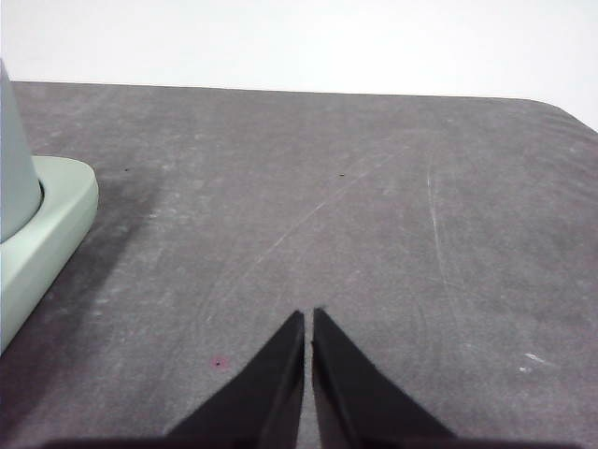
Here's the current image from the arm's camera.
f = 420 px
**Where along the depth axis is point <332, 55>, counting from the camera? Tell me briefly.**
The z-distance from the camera to point <332, 55> is 65.4 centimetres.

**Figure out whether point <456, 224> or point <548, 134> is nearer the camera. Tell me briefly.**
Point <548, 134> and point <456, 224> differ in depth, and the closer of them is point <456, 224>.

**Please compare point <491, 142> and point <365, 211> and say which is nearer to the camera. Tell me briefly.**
Of point <491, 142> and point <365, 211>, the camera is closer to point <365, 211>.

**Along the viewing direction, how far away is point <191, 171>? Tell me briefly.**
Point <191, 171> is at a depth of 44.0 centimetres.

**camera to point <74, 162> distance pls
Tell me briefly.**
Point <74, 162> sits 32.6 centimetres from the camera.

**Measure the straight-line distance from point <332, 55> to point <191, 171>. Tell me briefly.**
A straight line from point <332, 55> to point <191, 171> would be 33.7 centimetres long.

